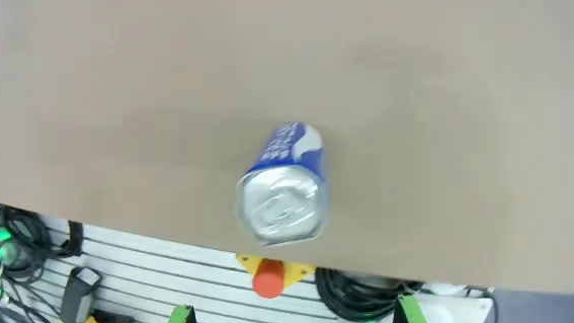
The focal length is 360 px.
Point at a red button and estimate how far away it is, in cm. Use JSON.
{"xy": [269, 276], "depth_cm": 40.0}
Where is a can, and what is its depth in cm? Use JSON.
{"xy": [282, 195], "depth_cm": 20.0}
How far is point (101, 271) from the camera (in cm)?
56.0
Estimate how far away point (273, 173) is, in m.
0.20
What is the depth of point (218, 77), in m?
0.31
